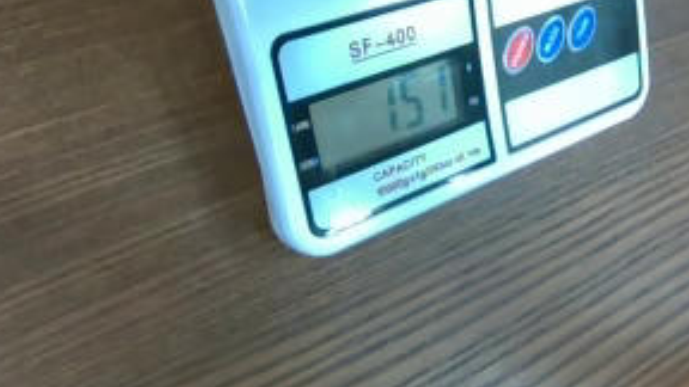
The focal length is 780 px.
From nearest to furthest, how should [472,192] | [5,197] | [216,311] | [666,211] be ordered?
1. [5,197]
2. [216,311]
3. [472,192]
4. [666,211]

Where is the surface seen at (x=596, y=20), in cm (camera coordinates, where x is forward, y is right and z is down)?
(25.0, 8.3, -5.7)

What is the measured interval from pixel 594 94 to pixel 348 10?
0.102 metres

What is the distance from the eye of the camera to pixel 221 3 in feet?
0.616

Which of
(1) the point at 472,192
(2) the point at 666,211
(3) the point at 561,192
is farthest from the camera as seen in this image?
(2) the point at 666,211

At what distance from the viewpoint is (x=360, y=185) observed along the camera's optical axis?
212 millimetres

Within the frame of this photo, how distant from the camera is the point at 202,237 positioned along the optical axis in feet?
0.687

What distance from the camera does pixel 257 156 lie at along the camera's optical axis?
0.215m

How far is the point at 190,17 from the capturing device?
0.202 metres

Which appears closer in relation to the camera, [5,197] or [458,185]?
[5,197]

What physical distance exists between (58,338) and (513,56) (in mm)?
149

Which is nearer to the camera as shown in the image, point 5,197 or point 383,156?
point 5,197

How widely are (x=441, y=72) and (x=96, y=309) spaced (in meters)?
0.112

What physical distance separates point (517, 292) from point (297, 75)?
0.395ft

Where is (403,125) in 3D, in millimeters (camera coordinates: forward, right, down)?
(216, 17, -19)

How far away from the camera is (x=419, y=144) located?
8.70 inches

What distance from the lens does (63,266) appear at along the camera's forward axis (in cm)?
19.2

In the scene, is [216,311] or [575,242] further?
[575,242]

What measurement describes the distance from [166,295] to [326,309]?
48 mm

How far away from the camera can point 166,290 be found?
206 millimetres

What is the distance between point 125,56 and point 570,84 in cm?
13.9

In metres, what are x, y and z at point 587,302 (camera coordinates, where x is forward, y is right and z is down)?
(0.286, 0.090, 0.040)

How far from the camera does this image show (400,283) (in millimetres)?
243
